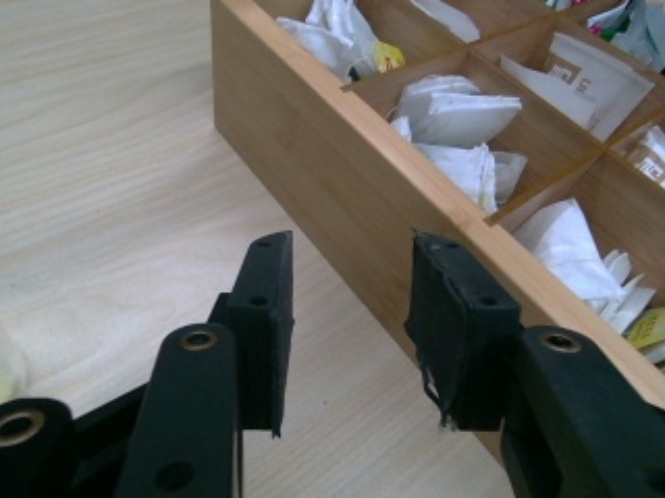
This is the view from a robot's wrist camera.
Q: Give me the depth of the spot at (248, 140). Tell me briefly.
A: It's about 22.1 cm away.
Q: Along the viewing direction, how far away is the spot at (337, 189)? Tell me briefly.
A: I'd say 17.8 cm.
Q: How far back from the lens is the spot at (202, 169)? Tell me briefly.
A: The spot at (202, 169) sits about 23.0 cm away.
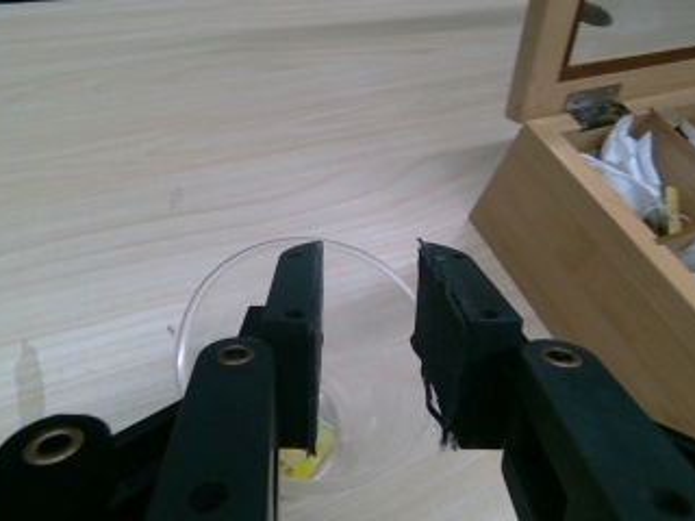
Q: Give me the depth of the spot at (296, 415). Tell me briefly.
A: It's about 7.9 cm away.
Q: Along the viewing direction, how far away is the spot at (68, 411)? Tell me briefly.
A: I'd say 19.3 cm.
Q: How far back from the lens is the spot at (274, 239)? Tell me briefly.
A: The spot at (274, 239) sits about 23.9 cm away.
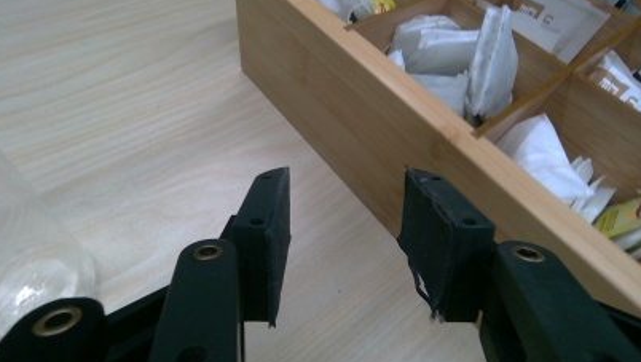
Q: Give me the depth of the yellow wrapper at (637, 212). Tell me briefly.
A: It's about 14.0 cm away.
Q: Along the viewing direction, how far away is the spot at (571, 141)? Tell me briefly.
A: I'd say 16.2 cm.
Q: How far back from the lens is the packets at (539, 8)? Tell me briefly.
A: The packets at (539, 8) sits about 19.9 cm away.
